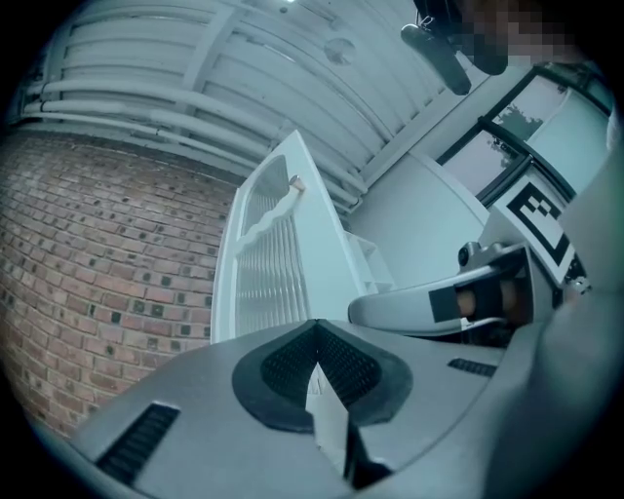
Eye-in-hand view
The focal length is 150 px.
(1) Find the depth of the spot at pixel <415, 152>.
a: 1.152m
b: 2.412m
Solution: a
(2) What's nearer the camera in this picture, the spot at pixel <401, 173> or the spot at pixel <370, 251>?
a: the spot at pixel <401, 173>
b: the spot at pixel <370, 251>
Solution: b
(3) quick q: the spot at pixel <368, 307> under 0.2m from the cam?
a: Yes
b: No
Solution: a
